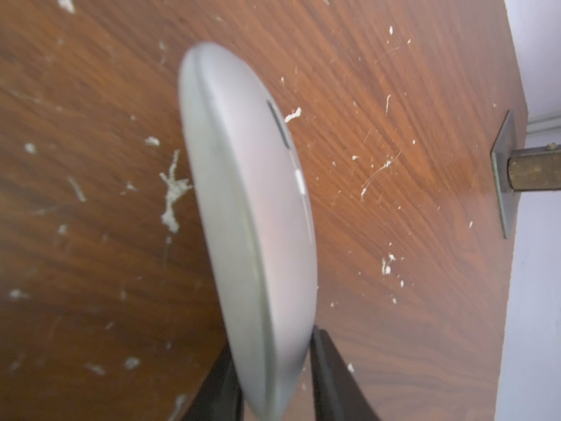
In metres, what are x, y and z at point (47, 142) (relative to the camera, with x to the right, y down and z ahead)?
(-0.067, -0.018, 0.065)

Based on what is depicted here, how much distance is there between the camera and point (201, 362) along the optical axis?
8.9 cm

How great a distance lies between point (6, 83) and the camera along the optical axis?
2.37 inches

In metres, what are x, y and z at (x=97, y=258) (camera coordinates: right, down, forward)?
(-0.057, 0.014, 0.070)

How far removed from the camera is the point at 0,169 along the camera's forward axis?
0.059 meters

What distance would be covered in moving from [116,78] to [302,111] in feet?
0.268

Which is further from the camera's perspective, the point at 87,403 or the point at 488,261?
the point at 488,261

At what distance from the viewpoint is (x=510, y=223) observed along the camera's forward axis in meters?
0.386

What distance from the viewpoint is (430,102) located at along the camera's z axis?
216mm

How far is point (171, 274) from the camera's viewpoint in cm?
8.3

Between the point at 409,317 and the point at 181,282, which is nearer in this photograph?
the point at 181,282

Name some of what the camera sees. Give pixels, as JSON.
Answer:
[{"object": "mouse", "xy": [250, 201]}]

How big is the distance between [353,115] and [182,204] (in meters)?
0.116

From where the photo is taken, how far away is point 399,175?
181mm

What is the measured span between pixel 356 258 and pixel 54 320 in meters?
0.139

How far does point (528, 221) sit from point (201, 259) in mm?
656

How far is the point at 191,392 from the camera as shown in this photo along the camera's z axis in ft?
0.283

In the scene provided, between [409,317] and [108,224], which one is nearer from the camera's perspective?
[108,224]
